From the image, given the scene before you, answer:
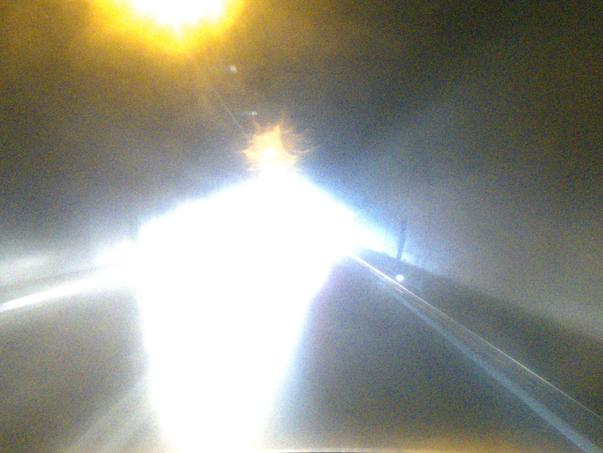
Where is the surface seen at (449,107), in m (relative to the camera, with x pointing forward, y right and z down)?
(14.47, 3.55, -2.73)

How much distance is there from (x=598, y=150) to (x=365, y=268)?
14.3 meters

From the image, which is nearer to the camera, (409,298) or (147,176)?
(409,298)

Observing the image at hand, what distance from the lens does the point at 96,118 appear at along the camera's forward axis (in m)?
17.8

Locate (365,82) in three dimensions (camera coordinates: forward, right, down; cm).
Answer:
(1594, 168, -359)

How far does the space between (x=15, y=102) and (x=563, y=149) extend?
444 inches

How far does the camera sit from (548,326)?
8242 mm

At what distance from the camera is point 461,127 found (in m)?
13.7

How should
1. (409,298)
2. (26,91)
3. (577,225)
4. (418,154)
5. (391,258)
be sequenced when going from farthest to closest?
(391,258) > (418,154) > (26,91) > (409,298) > (577,225)

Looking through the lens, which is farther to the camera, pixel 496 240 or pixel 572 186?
pixel 496 240

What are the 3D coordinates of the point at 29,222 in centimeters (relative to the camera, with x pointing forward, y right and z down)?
(1498, -657, -10)

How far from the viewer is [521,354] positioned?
6.71 meters

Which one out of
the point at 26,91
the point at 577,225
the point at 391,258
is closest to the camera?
the point at 577,225

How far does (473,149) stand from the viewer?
43.5 ft

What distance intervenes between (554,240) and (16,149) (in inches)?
456

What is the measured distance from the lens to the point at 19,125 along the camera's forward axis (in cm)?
1381

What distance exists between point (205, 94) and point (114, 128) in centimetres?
397

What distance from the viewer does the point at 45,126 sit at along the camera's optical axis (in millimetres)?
15253

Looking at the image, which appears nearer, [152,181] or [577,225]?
[577,225]

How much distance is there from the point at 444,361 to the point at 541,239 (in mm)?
3619

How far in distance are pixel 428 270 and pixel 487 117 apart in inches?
259

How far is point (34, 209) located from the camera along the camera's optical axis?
15.3m

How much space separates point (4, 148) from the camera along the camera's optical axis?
45.1 ft
